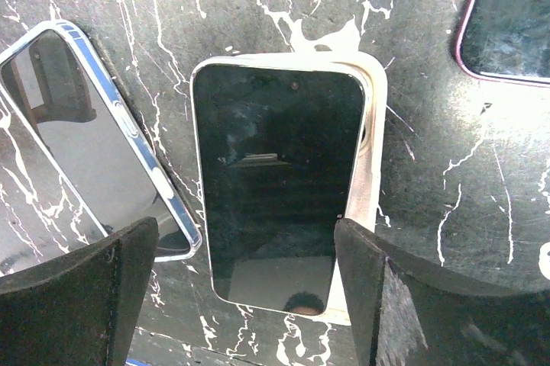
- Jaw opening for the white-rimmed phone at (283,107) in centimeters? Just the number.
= 7.0
